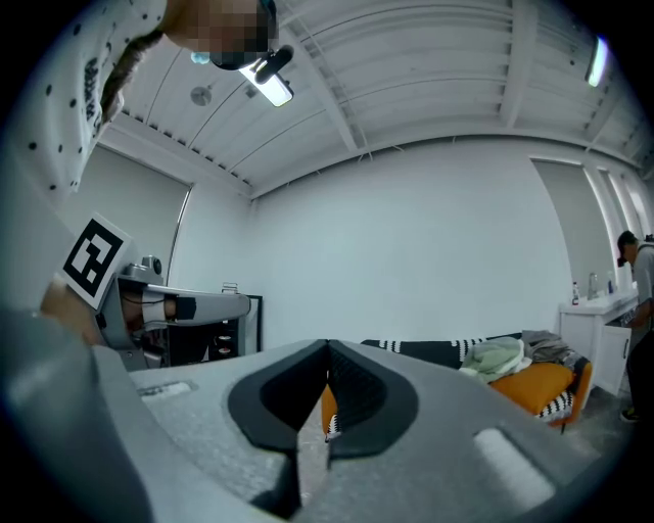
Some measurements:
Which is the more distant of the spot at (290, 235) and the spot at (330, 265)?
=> spot at (290, 235)
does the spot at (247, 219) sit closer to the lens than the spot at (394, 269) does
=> No.
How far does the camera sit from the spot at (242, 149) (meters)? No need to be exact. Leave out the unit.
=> 1.6
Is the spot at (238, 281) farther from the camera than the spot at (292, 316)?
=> Yes.
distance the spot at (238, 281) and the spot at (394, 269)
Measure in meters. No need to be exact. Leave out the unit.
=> 2.1
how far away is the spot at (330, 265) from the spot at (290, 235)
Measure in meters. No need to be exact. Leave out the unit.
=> 0.7
